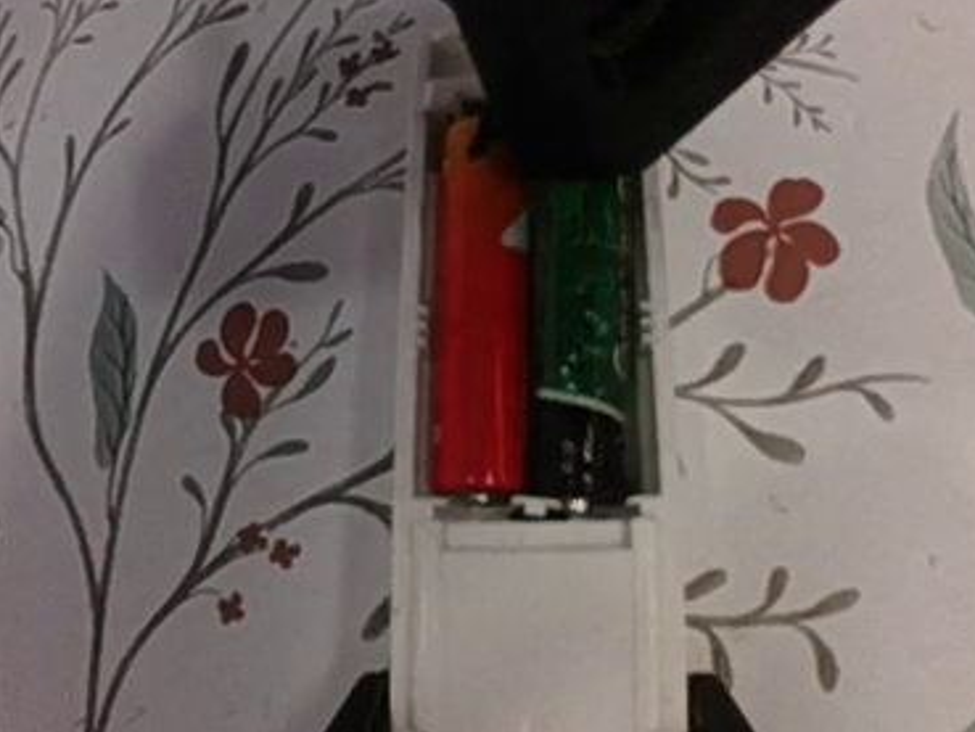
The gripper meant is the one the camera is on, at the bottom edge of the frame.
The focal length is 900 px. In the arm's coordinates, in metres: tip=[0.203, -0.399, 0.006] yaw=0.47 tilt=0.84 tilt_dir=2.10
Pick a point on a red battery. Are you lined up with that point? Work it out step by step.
Red battery: at (482, 289)
Going straight down, the gripper lands at: (540, 713)
Error right in the picture ≈ -0.005 m
Error up in the picture ≈ 0.046 m
Picture right, in the arm's axes = (cos(yaw), sin(yaw)) = (cos(0.47), sin(0.47)) = (0.892, 0.453)
Picture up, in the arm's axes = (-sin(yaw), cos(yaw)) = (-0.453, 0.892)
Move = error right × picture right + error up × picture up = -0.005 × (0.892, 0.453) + 0.046 × (-0.453, 0.892) = (-0.025, 0.039) m
Target = tip + move = (0.203, -0.399) + (-0.025, 0.039) = (0.178, -0.360) m
Distance to move = √((-0.025)² + 0.039²) = 0.046 m
Lined up (within 0.02 m)? 0.046 ≥ 0.02, so no
